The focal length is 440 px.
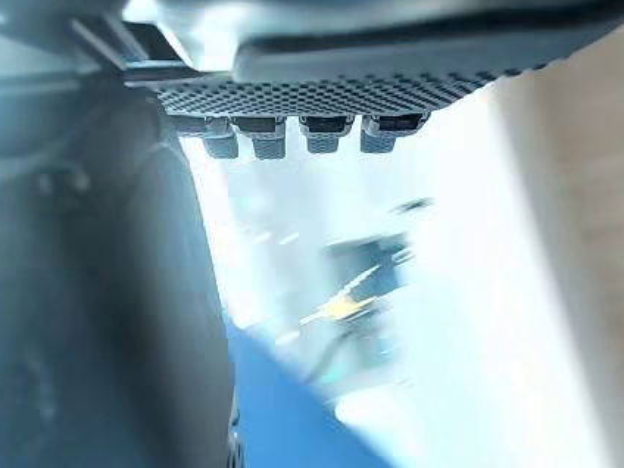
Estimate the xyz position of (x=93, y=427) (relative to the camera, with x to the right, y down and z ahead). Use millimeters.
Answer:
(-29, 25, 57)

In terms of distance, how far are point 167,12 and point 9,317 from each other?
0.124 feet

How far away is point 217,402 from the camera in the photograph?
0.077 m

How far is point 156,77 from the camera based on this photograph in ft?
0.213

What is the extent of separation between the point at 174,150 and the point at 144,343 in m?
0.027

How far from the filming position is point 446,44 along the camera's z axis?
0.188 ft

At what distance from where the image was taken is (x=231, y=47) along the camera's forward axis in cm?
5.6

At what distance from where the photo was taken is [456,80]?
6.9 cm

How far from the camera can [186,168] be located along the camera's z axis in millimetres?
67

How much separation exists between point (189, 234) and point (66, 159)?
22 millimetres

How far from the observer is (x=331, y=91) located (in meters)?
0.075

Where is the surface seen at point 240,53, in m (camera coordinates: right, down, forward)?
(-0.009, -0.023, 0.057)

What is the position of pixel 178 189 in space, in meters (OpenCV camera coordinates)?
(-0.019, -0.006, 0.064)

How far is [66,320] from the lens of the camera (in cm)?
5.1

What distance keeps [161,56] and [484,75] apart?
47 mm

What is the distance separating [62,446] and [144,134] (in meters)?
0.042

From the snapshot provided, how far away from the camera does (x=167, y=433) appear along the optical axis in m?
0.064
